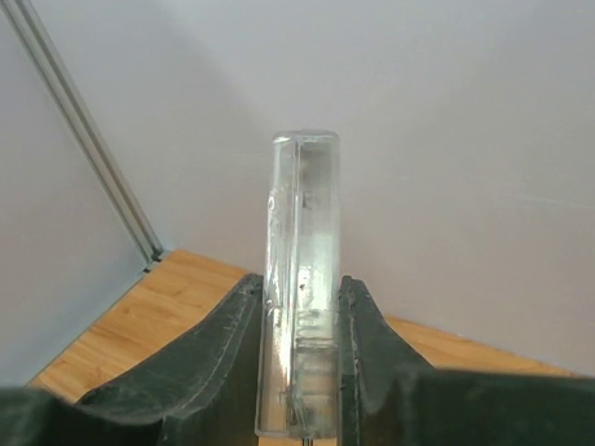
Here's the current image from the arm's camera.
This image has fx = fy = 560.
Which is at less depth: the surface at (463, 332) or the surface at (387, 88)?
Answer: the surface at (387, 88)
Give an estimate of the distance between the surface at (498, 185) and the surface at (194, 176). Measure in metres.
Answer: 0.463 metres
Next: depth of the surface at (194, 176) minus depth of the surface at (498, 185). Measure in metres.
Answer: 0.309 metres
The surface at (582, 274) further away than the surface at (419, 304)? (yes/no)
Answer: no
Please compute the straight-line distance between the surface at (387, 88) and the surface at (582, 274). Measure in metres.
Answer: 0.261 metres
